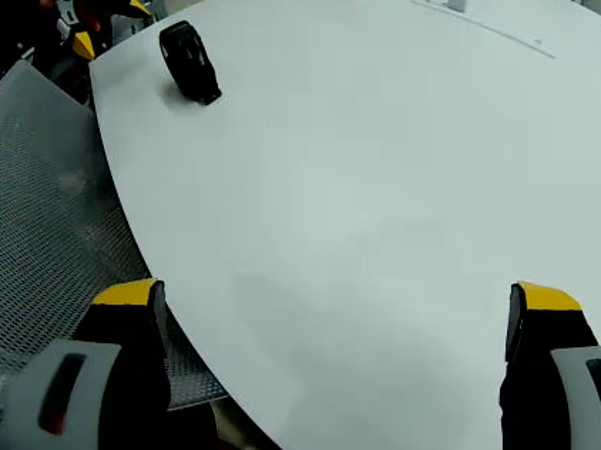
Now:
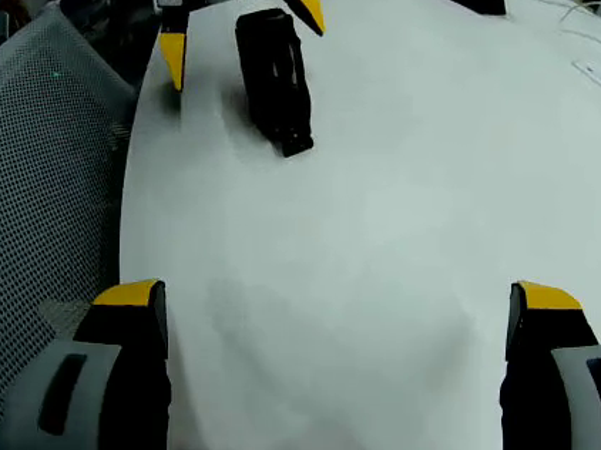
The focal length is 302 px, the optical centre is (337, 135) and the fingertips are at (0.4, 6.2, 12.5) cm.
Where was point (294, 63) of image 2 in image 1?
[199, 48]
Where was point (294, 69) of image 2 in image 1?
[200, 52]
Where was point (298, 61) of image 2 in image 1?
[201, 48]
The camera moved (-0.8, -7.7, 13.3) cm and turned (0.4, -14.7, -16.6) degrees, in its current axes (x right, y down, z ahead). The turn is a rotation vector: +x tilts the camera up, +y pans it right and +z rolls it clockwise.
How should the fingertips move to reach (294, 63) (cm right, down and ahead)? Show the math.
In image 1: (199, 48)
Lens distortion: too large to triangulate
Depth ≈ 20.8 cm
Right of the camera ≈ -3.1 cm
Down from the camera ≈ -5.1 cm
From the fingertips = (right, down, depth) - fingertips = (-3.1, -5.1, 20.8) - (0.4, 6.2, 12.5) = (-3.5, -11.3, 8.3) cm
Is that point where the fingertips would close? no
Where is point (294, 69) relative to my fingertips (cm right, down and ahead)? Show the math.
In image 1: (200, 52)
Lens distortion: too large to triangulate
Depth ≈ 20.9 cm
Right of the camera ≈ -3.1 cm
Down from the camera ≈ -4.7 cm
From the fingertips = (right, down, depth) - fingertips = (-3.1, -4.7, 20.9) - (0.4, 6.2, 12.5) = (-3.5, -10.9, 8.4) cm
Is that point where the fingertips would close? no
